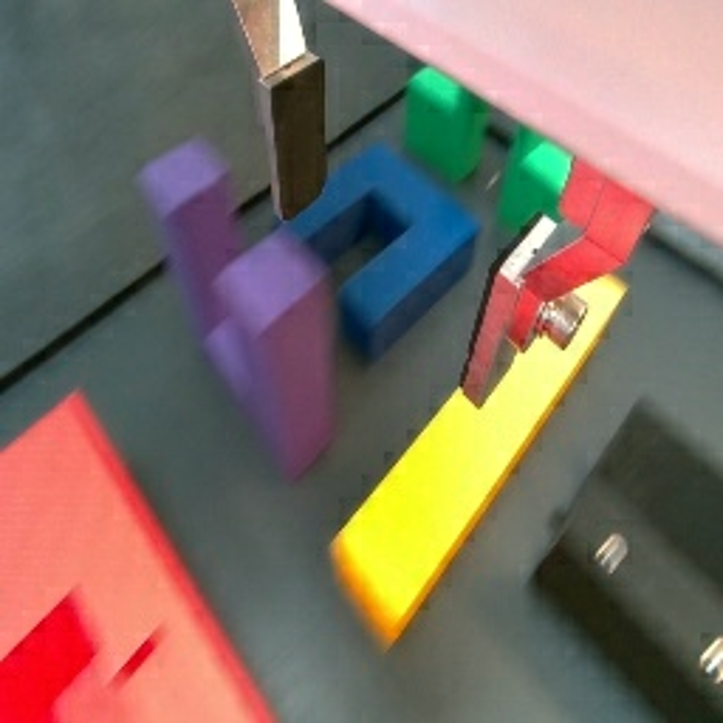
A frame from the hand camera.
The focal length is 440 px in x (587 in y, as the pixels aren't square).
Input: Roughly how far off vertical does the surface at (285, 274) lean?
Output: 90 degrees.
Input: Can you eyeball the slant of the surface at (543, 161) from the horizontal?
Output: 0 degrees.
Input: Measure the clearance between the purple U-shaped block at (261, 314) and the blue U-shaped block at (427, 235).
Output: 4.2 centimetres.
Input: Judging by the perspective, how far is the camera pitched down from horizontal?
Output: 53 degrees.
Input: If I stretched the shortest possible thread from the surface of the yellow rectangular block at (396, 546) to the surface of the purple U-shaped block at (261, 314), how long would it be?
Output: 3.9 centimetres.
